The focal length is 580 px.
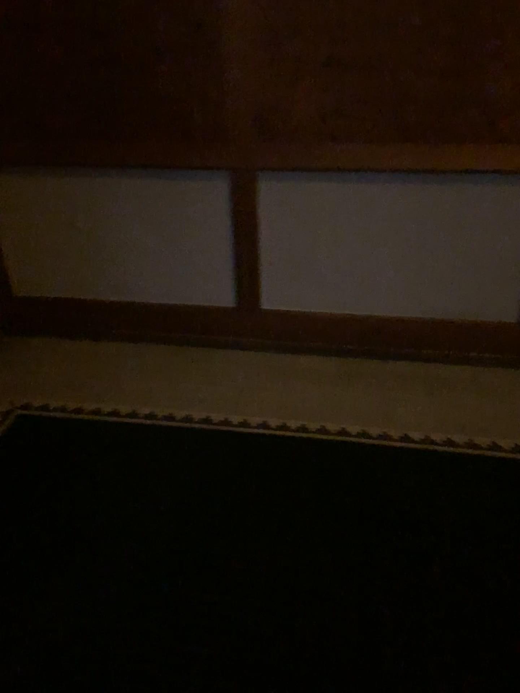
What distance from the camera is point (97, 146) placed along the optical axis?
2484mm

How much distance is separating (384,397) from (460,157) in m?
1.01

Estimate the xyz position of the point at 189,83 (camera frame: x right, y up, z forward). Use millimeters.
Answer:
(-273, 1006, 2283)

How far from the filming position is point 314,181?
95.0 inches

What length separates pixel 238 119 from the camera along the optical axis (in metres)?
2.32

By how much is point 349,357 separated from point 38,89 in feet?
5.87

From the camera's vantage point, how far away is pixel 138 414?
2408mm

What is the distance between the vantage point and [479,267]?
8.07ft

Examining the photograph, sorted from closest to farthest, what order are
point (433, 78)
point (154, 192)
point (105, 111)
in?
point (433, 78), point (105, 111), point (154, 192)

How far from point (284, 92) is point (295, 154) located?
240mm

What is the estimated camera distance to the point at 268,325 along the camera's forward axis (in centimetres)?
278

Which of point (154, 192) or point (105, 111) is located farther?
point (154, 192)

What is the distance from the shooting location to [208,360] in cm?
277

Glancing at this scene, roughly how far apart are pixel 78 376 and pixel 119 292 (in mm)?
468

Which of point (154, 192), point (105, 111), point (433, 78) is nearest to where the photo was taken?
point (433, 78)

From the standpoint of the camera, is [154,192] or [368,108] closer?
[368,108]

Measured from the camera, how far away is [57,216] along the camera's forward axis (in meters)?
2.72

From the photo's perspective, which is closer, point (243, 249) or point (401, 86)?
point (401, 86)

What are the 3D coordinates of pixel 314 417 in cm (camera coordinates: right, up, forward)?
(23, -32, 236)

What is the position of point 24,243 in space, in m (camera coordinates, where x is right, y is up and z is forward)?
(-1.14, 0.46, 2.82)

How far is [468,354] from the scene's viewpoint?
2646 mm

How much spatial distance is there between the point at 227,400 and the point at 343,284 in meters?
0.74

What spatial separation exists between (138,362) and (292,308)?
2.56 feet
